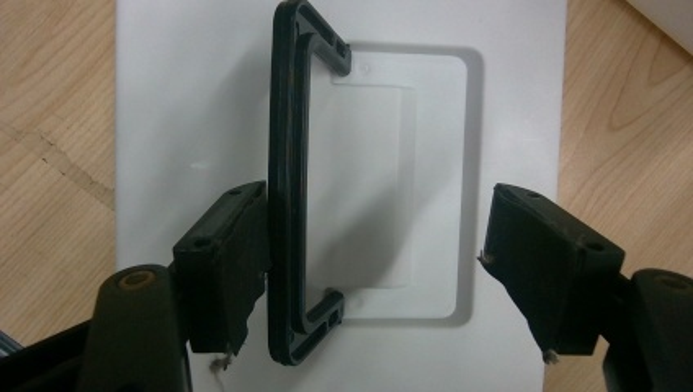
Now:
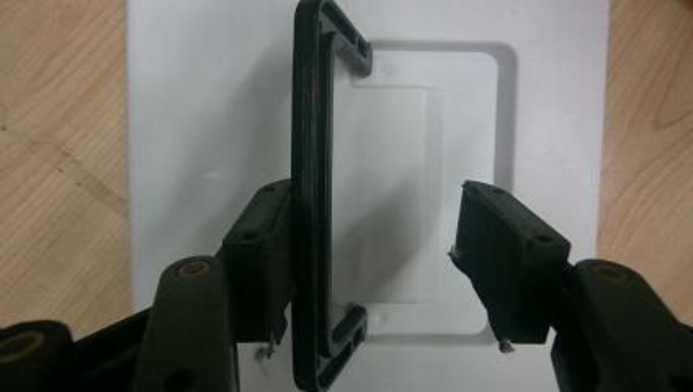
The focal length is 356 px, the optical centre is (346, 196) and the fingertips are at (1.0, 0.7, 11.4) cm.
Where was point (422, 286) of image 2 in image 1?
[396, 273]
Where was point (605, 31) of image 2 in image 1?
[562, 42]
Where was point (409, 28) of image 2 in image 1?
[385, 32]
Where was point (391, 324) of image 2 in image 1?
[367, 308]
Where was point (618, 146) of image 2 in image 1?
[577, 146]
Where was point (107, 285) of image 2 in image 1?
[89, 273]
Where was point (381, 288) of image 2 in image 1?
[358, 275]
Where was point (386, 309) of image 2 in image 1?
[362, 294]
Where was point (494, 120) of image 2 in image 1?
[464, 118]
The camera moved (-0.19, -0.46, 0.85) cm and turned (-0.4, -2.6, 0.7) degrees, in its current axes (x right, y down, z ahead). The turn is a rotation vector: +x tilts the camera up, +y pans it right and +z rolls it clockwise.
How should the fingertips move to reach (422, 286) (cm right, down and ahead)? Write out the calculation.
Match in image 1: (396, 273)
Lens distortion: small
With the camera's turn undone = (396, 273) rotated by (0.4, 2.6, -0.7) degrees = (413, 270)
Parallax in y = 270 - 286 = -16 px
Pixels from centre = 270 - 196 = 74 px
Depth = (focal length × move down - pixels from centre × move ahead) / parallax = (356 × (-0.46) - 74 × 0.85) / (-16) = (-163.76 - 62.9) / (-16) = -226.66 / (-16) = 14.2 cm
Right of the camera = (x - centre x) × depth / focal length = (422 - 346) × 14.2 / 356 = 3.0 cm
Down from the camera = (y - centre y) × depth / focal length = (286 - 196) × 14.2 / 356 = 3.6 cm
From the fingertips = (right, down, depth) - fingertips = (3.0, 3.6, 14.2) - (1.0, 0.7, 11.4) = (2.0, 2.9, 2.8) cm
Is that point where the fingertips would close? no
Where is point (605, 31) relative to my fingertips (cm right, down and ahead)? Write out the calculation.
Match in image 1: (562, 42)
Lens distortion: small
With the camera's turn undone = (562, 42) rotated by (0.4, 2.6, -0.7) degrees = (583, 32)
Parallax in x = 583 - 605 = -22 px
Pixels from centre = 583 - 346 = 237 px
Depth = (focal length × move right - pixels from centre × move ahead) / parallax = (356 × (-0.19) - 237 × 0.85) / (-22) = (-67.64 - 201.45) / (-22) = -269.09 / (-22) = 12.2 cm
Right of the camera = (x - centre x) × depth / focal length = (605 - 346) × 12.2 / 356 = 8.9 cm
Down from the camera = (y - centre y) × depth / focal length = (31 - 196) × 12.2 / 356 = -5.7 cm
From the fingertips = (right, down, depth) - fingertips = (8.9, -5.7, 12.2) - (1.0, 0.7, 11.4) = (7.9, -6.4, 0.8) cm
Is that point where the fingertips would close? no
